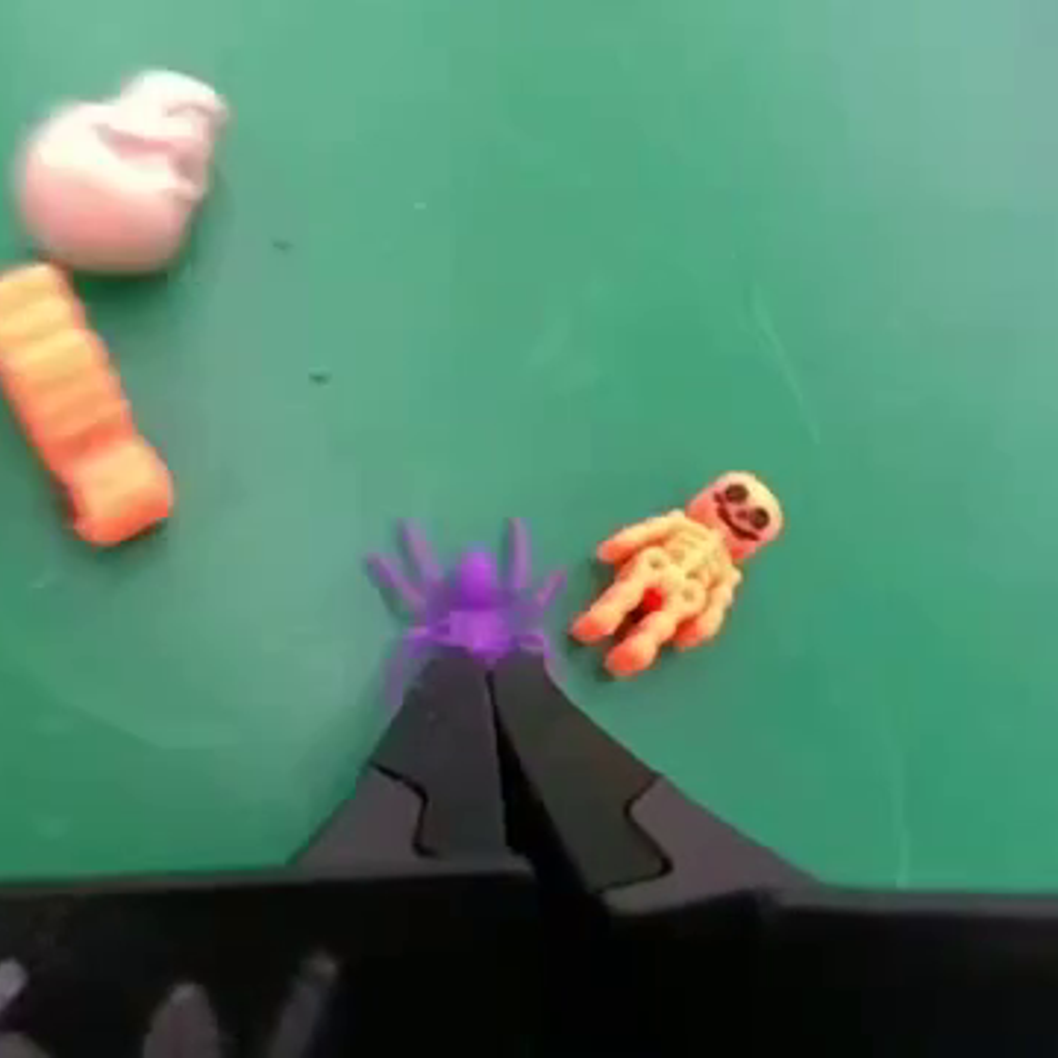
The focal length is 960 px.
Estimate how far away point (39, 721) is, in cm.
11.9
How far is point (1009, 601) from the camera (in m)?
0.150
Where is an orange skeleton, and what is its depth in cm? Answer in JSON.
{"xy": [686, 574], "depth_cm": 13.1}
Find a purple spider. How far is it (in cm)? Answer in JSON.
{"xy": [471, 598], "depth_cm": 13.3}
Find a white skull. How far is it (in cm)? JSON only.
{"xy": [121, 171], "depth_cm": 12.9}
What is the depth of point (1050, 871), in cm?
13.6
